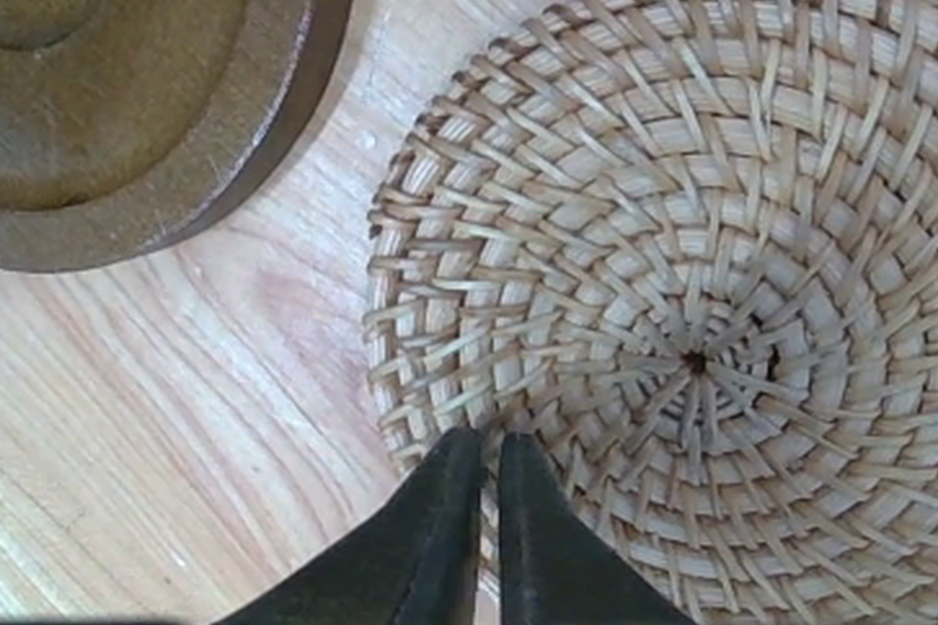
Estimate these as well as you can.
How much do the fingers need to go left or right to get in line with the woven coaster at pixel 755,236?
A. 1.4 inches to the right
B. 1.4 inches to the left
A. 1.4 inches to the right
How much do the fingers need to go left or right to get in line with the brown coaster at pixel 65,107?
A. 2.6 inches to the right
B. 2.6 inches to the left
B. 2.6 inches to the left
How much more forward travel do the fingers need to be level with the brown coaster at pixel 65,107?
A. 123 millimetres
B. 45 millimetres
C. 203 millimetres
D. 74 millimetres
B. 45 millimetres
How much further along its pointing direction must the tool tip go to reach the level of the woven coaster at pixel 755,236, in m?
0.015 metres
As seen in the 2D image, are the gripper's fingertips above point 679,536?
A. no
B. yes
B. yes
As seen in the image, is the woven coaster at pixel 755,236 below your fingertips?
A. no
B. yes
A. no
